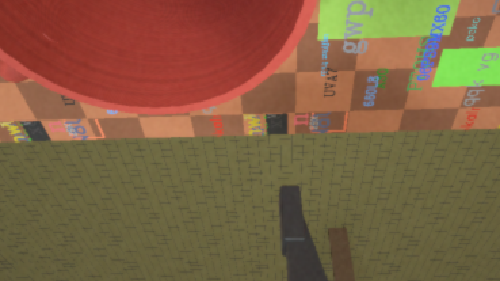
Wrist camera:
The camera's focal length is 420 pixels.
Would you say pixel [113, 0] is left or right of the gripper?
left

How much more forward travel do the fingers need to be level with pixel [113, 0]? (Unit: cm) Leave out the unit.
6.3

